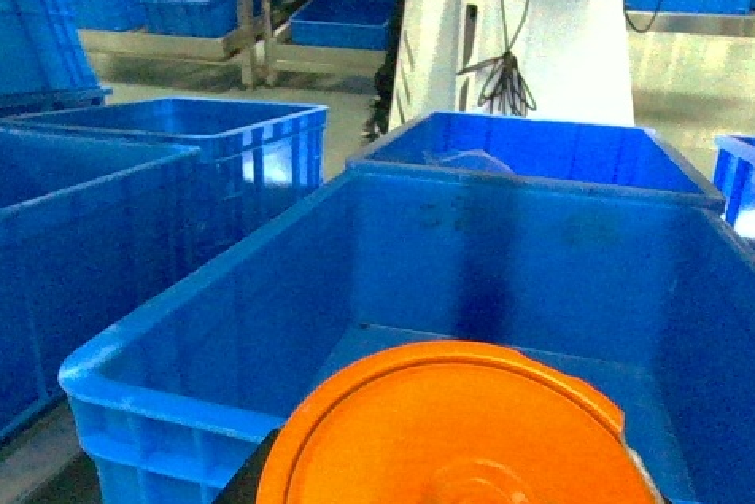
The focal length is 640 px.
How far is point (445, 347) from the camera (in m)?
0.07
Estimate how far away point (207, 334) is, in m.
0.35
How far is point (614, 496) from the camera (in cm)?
6.6
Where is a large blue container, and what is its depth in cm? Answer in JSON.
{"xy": [545, 153], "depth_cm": 99.8}
